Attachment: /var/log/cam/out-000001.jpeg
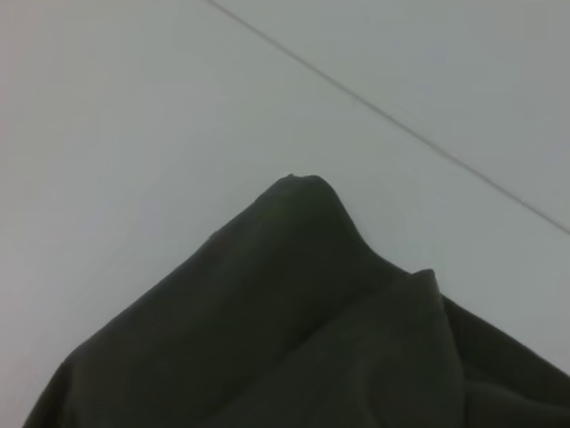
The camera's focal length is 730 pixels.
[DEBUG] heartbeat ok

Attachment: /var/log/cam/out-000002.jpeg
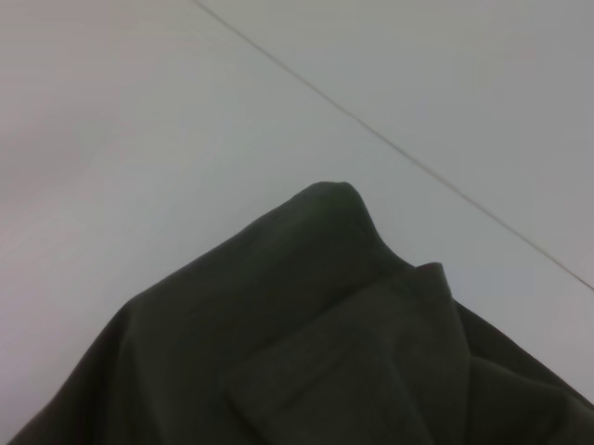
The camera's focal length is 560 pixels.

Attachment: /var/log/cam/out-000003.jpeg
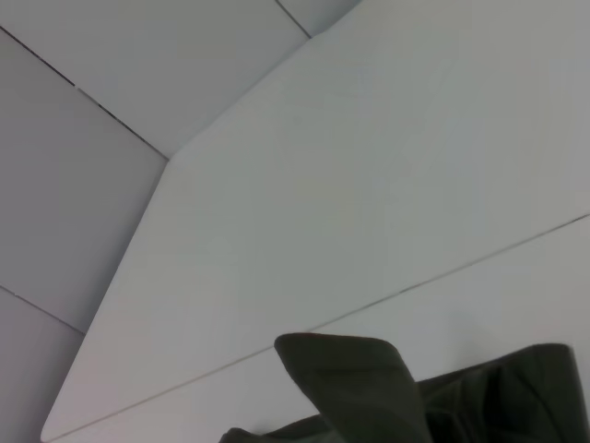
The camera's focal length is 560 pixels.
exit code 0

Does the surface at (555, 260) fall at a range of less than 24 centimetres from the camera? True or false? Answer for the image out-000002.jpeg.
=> false
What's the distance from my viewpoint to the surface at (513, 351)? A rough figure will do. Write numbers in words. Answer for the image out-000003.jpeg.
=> twenty-nine centimetres
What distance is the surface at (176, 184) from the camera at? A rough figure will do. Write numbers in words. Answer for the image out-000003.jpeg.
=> one hundred one centimetres
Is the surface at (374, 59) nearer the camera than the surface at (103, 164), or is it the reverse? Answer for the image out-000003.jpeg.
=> the surface at (374, 59)
